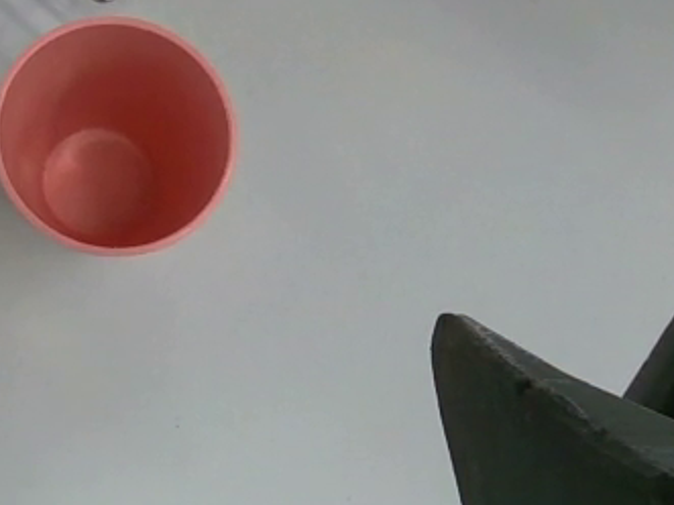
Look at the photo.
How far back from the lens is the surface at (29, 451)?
It's about 32.7 cm away.
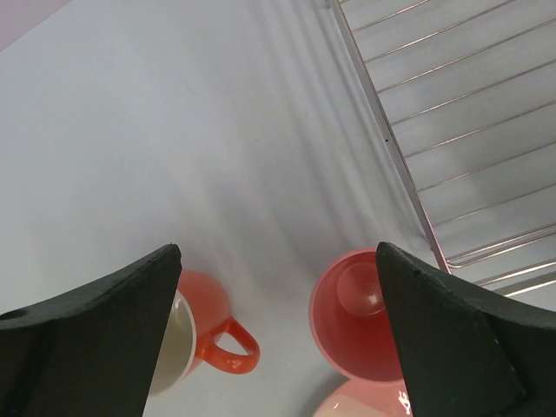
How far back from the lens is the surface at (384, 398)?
It's about 28.2 cm away.
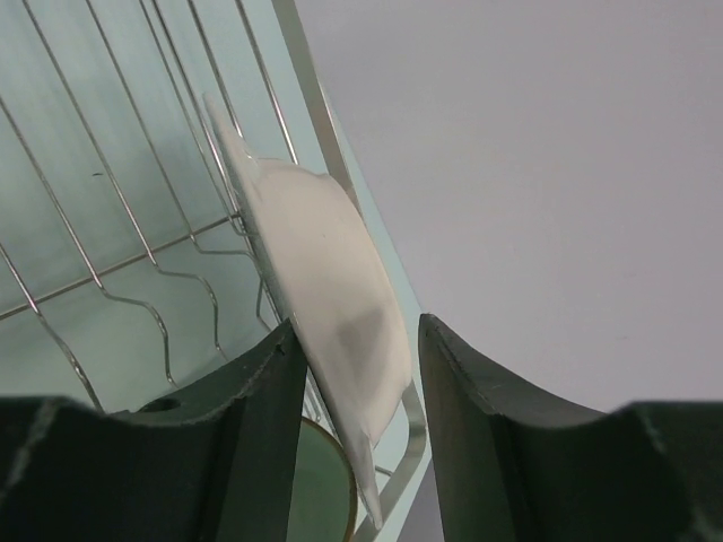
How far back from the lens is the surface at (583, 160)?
It's about 34.2 cm away.
